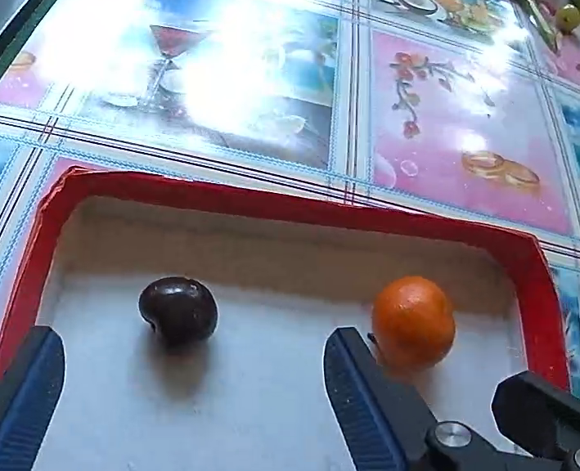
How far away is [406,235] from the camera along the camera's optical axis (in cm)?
20.0

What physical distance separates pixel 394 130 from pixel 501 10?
0.198m

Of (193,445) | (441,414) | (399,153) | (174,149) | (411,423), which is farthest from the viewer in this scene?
(399,153)

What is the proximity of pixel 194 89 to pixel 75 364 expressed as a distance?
0.145 meters

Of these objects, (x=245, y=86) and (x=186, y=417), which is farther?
(x=245, y=86)

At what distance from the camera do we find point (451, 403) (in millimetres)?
186

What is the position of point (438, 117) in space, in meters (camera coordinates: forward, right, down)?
(0.268, 0.084, -0.064)

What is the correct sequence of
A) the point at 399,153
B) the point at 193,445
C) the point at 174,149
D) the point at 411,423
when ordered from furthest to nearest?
the point at 399,153
the point at 174,149
the point at 193,445
the point at 411,423

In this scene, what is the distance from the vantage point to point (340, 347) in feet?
0.364

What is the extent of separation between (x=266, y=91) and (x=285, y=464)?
175mm

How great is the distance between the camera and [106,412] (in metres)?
0.157

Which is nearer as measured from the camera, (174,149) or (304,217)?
(304,217)

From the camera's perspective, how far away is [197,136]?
0.226m

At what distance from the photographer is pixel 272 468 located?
0.528 feet

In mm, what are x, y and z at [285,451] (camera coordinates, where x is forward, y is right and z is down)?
(165, 1, 75)

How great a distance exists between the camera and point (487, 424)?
0.185 meters

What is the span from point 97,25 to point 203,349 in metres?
0.192

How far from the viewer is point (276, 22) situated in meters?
0.280

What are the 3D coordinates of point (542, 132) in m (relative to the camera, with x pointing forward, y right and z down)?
(0.285, 0.162, -0.061)

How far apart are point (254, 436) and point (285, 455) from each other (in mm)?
13

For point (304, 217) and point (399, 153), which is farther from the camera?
point (399, 153)

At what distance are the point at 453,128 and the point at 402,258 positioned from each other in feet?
0.330

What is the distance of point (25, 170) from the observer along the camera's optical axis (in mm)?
198
